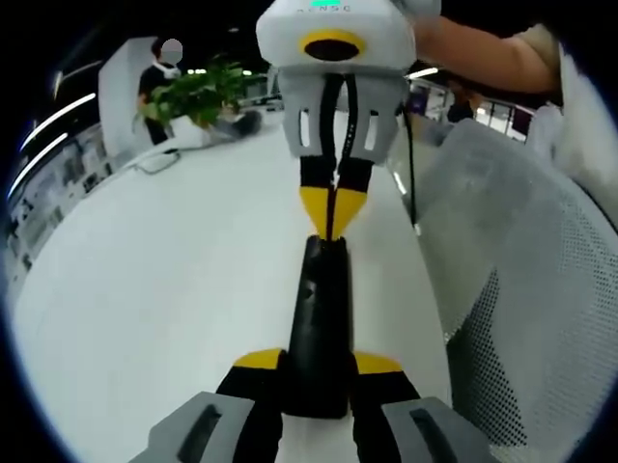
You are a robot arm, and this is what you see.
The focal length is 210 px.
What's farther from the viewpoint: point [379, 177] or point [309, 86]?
Point [379, 177] is the farther one.
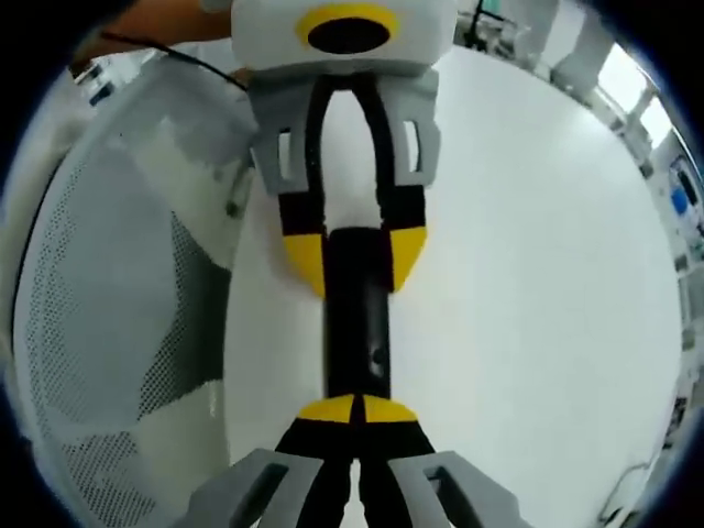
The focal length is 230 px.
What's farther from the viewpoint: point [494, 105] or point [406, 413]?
Point [494, 105] is the farther one.
